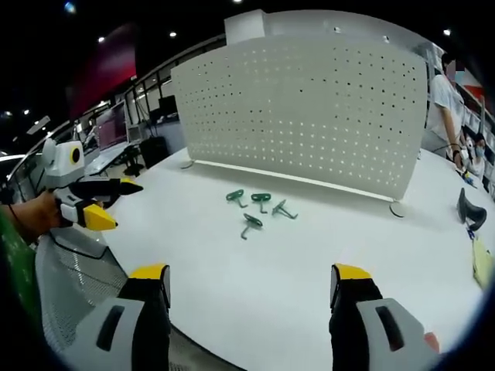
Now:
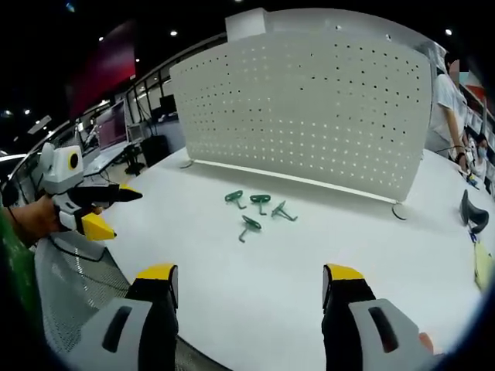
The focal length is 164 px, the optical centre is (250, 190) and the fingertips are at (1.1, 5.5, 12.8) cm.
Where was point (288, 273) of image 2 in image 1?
[290, 270]
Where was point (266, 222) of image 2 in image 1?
[267, 220]
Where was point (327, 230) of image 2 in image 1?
[327, 228]
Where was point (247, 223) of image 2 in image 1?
[249, 221]
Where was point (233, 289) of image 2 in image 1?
[236, 286]
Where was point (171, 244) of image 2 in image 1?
[171, 243]
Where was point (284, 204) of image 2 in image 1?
[284, 202]
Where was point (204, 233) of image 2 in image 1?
[206, 231]
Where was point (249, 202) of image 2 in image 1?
[250, 201]
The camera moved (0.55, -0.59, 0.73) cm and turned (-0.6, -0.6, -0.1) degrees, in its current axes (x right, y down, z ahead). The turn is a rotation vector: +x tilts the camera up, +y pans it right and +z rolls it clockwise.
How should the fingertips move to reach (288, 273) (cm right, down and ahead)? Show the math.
In image 1: (290, 270)
Lens distortion: too large to triangulate
Depth: about 21.6 cm
Right of the camera: about 5.7 cm
Down from the camera: about 12.4 cm
From the fingertips = (right, down, depth) - fingertips = (5.7, 12.4, 21.6) - (1.1, 5.5, 12.8) = (4.6, 6.9, 8.8) cm
Is that point where the fingertips would close? no
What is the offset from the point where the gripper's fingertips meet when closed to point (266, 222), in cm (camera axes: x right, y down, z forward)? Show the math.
In image 1: (267, 220)
Lens distortion: small
Without the rotation = (267, 220) rotated by (0.6, 0.6, 0.1) degrees = (269, 218)
Parallax in y = 218 - 222 = -4 px, too small to triangulate
Depth: about 30.9 cm
Right of the camera = (x - centre x) * depth / focal length = (266 - 250) * 30.9 / 164 = 3.0 cm
Down from the camera = (y - centre y) * depth / focal length = (222 - 190) * 30.9 / 164 = 6.0 cm
From the fingertips = (right, down, depth) - fingertips = (3.0, 6.0, 30.9) - (1.1, 5.5, 12.8) = (1.9, 0.5, 18.1) cm
Is that point where the fingertips would close? no
